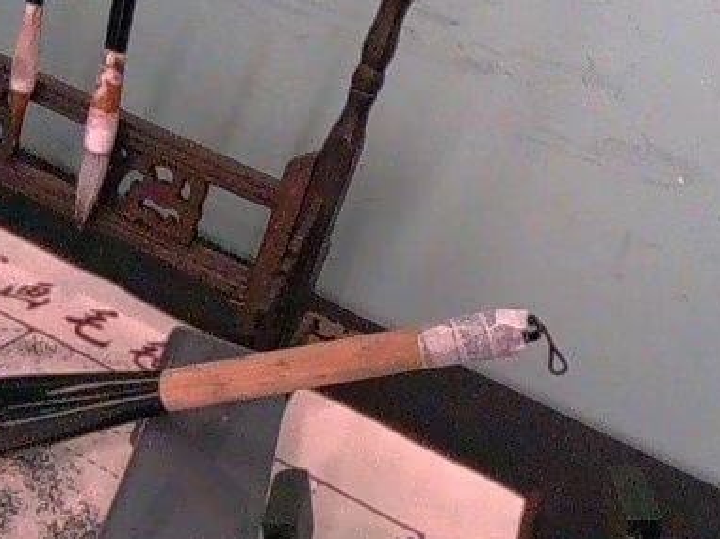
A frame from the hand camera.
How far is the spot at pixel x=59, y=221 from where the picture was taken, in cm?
44 cm
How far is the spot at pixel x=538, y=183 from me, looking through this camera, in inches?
16 in
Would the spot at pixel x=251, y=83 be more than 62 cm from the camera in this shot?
no
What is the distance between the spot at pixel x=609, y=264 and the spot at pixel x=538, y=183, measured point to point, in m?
0.06 m
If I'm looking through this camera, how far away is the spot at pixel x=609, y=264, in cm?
40 cm
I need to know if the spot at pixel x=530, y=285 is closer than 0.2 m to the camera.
no
